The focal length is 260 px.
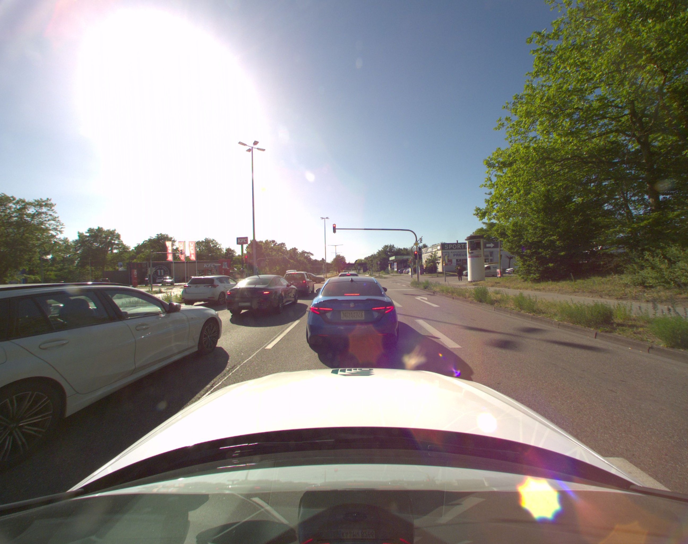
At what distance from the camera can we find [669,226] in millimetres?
9666

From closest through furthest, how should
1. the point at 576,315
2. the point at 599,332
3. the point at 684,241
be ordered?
the point at 599,332 < the point at 576,315 < the point at 684,241

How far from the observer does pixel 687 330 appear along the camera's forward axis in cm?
474

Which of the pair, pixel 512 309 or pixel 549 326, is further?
pixel 512 309

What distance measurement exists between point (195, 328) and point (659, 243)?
15.0 metres

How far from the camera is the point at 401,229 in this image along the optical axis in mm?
24783

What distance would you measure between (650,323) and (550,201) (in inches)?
462

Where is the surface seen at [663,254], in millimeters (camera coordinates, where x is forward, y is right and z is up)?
(9331, 11423, 560)

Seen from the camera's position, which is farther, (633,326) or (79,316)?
(633,326)

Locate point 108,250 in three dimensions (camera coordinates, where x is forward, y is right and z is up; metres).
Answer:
(78.70, -73.42, 6.01)

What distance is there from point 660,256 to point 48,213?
122ft

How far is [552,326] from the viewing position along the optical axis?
270 inches

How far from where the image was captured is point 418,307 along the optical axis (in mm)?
10552

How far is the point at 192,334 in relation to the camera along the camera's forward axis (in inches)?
173

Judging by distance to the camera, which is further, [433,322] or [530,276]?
[530,276]

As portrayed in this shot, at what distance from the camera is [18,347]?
7.11ft

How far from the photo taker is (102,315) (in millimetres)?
3031

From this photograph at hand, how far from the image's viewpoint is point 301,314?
30.5ft

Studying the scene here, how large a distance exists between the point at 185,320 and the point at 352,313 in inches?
110

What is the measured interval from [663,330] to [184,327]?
27.1 ft

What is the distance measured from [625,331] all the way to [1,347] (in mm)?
9354

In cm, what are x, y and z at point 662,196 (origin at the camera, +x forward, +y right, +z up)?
(1143, 1394, 322)

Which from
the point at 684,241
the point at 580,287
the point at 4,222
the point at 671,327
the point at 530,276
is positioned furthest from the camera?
the point at 4,222
